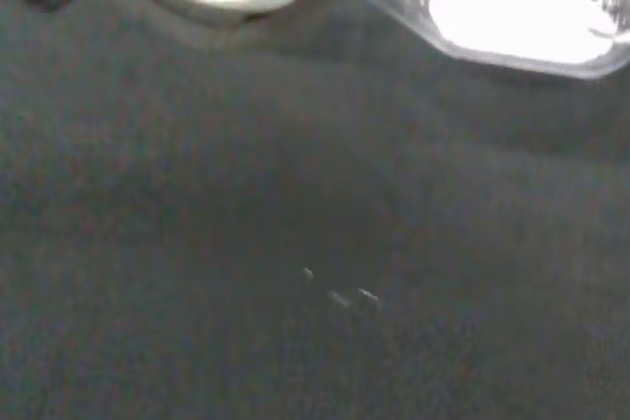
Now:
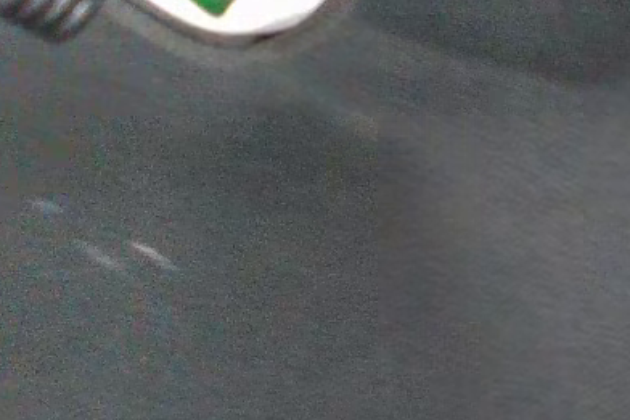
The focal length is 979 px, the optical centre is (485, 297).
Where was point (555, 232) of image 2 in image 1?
[617, 262]
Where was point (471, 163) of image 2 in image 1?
[559, 222]
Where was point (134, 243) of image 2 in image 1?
[359, 289]
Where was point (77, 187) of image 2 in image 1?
[322, 258]
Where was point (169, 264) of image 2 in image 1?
[379, 300]
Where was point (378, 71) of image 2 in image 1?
[495, 168]
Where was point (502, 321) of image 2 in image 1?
[586, 321]
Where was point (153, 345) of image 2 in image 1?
[375, 349]
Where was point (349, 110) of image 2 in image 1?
[479, 195]
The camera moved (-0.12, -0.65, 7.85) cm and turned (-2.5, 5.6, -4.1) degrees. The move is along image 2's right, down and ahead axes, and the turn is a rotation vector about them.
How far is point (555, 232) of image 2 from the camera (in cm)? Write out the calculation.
In image 1: (617, 262)
Lens distortion: small
Without the rotation = (617, 262) rotated by (2.5, -5.6, 4.1) degrees = (524, 226)
Shift in x = 524 - 555 = -31 px
Pixels from centre = 524 - 485 = 39 px
Depth = (focal length * move right - pixels from centre * move ahead) / shift = (979 * (-0.12) - 39 * 7.85) / (-31) = (-117.48 - 306.15) / (-31) = -423.63 / (-31) = 13.7 cm
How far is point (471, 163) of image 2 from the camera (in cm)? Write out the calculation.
In image 1: (559, 222)
Lens distortion: small
Without the rotation = (559, 222) rotated by (2.5, -5.6, 4.1) degrees = (470, 181)
Shift in y = 181 - 163 = 18 px
Pixels from centre = 181 - 297 = -116 px
Depth = (focal length * move down - pixels from centre * move ahead) / shift = (979 * (-0.65) - (-116) * 7.85) / 18 = (-636.35 - (-910.6)) / 18 = 274.25 / 18 = 15.2 cm
